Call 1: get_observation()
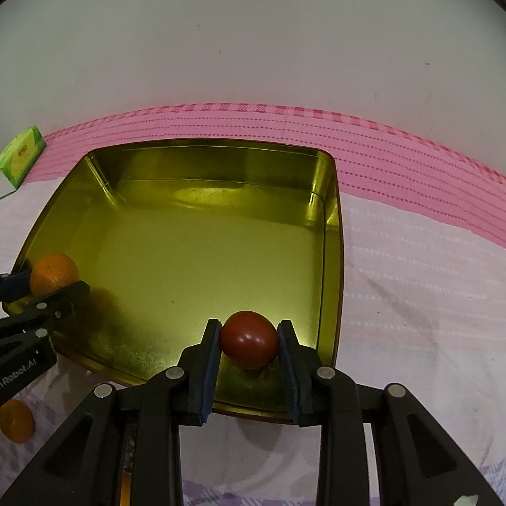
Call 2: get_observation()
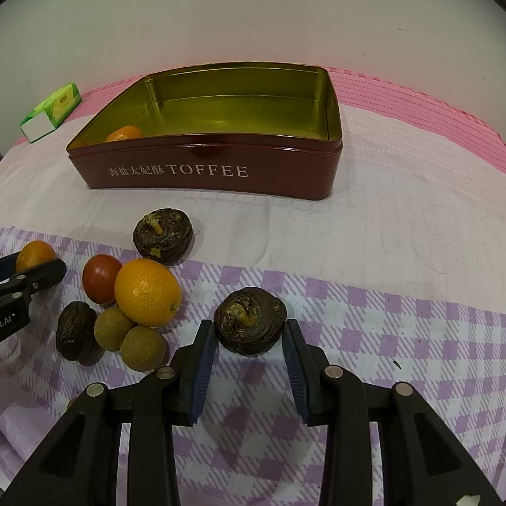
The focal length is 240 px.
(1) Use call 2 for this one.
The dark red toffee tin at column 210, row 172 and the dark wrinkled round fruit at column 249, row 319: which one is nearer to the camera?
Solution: The dark wrinkled round fruit, it seems.
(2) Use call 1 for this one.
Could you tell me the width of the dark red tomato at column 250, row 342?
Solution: Around 29mm, I'd say.
